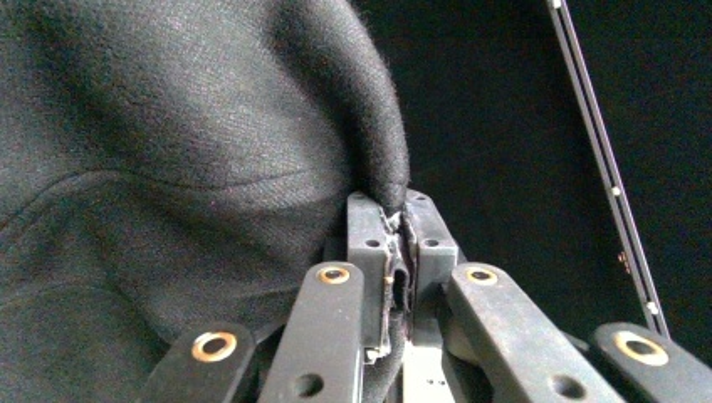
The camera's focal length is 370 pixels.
[INFO] the spot at pixel (558,240) z distance from camera: 1.108 metres
[INFO] range the spot at pixel (638,286) to the spot at pixel (548,259): 0.233 metres
[INFO] the spot at pixel (638,286) depth from viewpoint: 1.003 metres
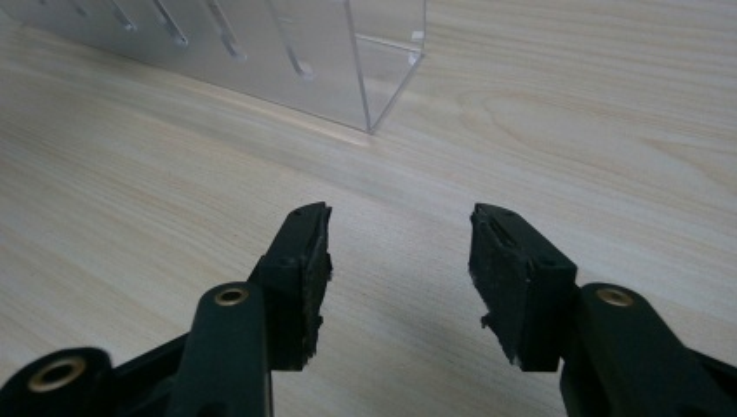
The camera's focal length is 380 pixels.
[INFO] the spot at pixel (92,329) z distance from camera: 0.150 metres
[INFO] range the spot at pixel (132,390) to the spot at pixel (734,122): 0.232 metres
[INFO] the spot at pixel (416,240) depth from viewpoint: 0.153 metres
